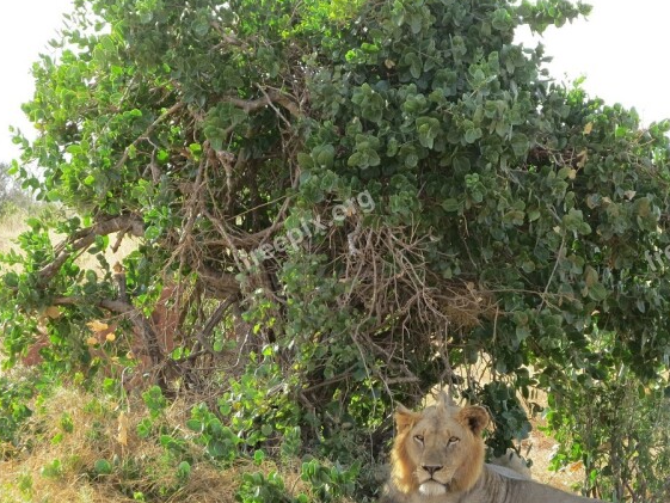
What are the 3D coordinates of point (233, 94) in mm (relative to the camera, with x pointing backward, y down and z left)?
(-7875, -1063, 690)

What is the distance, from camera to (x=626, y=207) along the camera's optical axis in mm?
7751

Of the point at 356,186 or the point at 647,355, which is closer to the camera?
the point at 356,186

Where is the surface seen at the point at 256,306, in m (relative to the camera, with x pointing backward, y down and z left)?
(-8.03, 0.38, 0.55)

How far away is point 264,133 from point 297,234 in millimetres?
993

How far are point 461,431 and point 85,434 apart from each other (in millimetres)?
2457

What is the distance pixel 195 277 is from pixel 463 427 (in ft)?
8.56

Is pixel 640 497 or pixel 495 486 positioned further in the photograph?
pixel 640 497

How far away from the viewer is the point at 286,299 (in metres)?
8.41

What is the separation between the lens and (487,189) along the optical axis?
7.26 metres

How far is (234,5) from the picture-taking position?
25.2ft

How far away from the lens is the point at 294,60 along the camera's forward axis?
801cm

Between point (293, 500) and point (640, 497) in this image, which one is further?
point (640, 497)

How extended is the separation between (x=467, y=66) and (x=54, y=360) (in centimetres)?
391

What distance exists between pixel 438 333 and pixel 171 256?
2010mm

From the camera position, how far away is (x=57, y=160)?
860cm

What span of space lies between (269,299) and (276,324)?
0.64 feet

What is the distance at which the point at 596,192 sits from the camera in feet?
25.8

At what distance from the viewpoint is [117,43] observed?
7.66 m

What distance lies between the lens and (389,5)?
7482 mm

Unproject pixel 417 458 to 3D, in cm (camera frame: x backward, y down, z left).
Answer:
(-722, 129, -52)
